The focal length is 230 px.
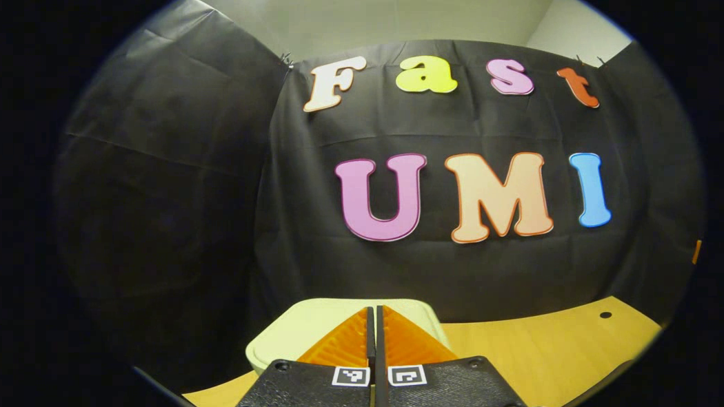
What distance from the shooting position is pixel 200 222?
52.0 centimetres

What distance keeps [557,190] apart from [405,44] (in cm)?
86.8

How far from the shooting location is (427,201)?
2.118 feet

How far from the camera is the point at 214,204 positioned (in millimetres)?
574

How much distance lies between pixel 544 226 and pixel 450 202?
1.073 ft

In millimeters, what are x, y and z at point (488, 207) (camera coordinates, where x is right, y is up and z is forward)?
(374, -13, 576)

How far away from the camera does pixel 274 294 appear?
0.797 meters

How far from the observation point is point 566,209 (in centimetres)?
47.3

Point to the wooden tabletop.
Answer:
(542, 351)

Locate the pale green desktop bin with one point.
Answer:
(287, 334)

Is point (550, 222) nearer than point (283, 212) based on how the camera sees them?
Yes

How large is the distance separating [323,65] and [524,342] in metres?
1.387

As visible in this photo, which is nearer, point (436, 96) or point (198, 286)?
point (198, 286)

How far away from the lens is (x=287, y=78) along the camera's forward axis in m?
0.867

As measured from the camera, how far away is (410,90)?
68.3 cm

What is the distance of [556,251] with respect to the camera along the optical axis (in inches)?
18.76

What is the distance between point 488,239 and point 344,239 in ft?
1.561

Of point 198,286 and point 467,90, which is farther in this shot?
point 467,90

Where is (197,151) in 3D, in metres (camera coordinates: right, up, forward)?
(-0.473, 0.169, 0.483)
